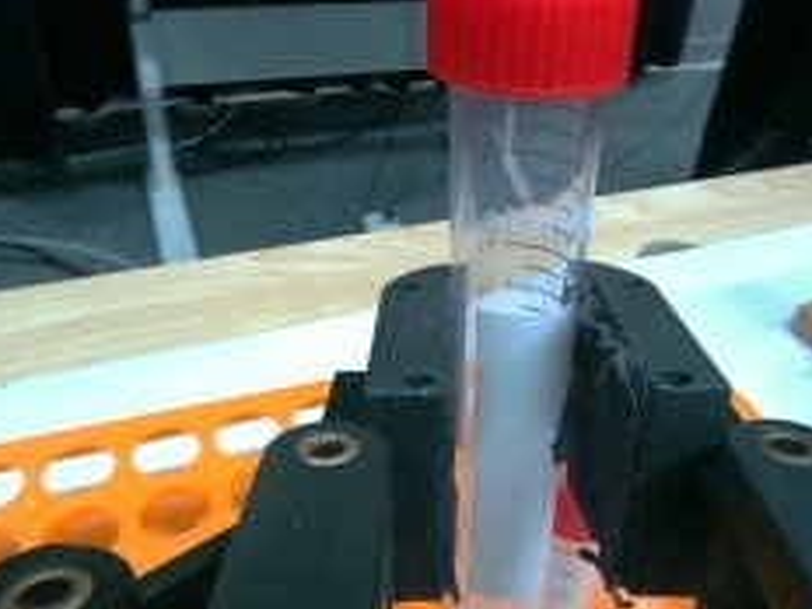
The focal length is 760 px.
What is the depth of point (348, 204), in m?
1.72
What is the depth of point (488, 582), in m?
0.10
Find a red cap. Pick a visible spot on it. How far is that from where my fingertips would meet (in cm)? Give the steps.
Where the fingertips would meet: pixel (505, 356), depth: about 11.4 cm
Red cap: pixel (530, 12), depth: about 7.0 cm
Forward = object depth - fingertip depth = 7.0 - 11.4 = -4.4 cm
Right of the fingertips: about -0.1 cm
Down from the fingertips: about -3.5 cm
Distance = sqrt(forward^2 + right^2 + down^2) = sqrt((-4.4)^2 + (-0.1)^2 + (-3.5)^2) = 5.6 cm
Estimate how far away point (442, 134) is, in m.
2.06
